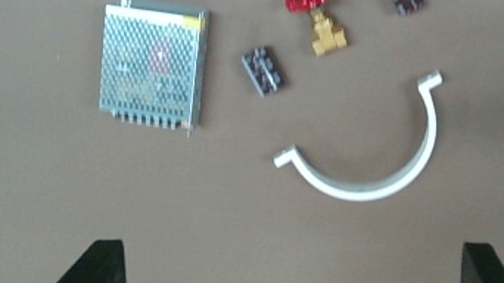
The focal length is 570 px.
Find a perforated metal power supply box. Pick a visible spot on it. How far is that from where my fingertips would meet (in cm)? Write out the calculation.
Where the fingertips would meet: pixel (293, 273), depth ~ 16.4 cm
Perforated metal power supply box: pixel (152, 43), depth ~ 58.4 cm
Ahead = object depth - fingertip depth = 58.4 - 16.4 = 42.0 cm
Right of the fingertips ~ -17.0 cm
Down from the fingertips ~ -7.7 cm
Distance = sqrt(ahead**2 + right**2 + down**2) = sqrt(42.0**2 + (-17.0)**2 + (-7.7)**2) = 46.0 cm
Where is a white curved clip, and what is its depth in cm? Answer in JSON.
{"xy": [342, 190], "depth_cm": 61.8}
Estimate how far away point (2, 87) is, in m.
0.641
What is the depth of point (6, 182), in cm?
66.0
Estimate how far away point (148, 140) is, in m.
0.641
